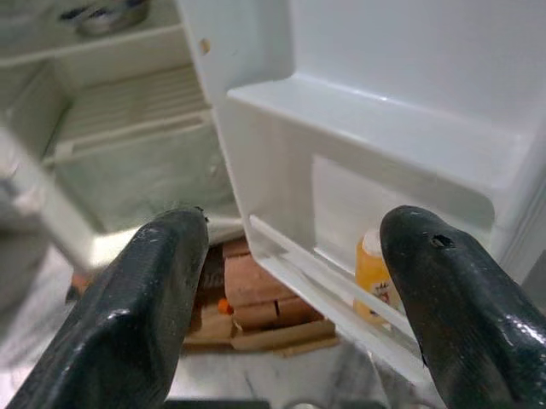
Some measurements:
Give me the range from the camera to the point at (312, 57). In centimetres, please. 35.8cm.
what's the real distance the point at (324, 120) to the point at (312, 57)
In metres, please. 0.079m.
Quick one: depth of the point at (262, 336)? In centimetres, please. 80.2cm.
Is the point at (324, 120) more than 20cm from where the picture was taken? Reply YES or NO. YES.
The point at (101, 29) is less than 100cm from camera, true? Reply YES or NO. YES.
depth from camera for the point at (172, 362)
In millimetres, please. 73mm.
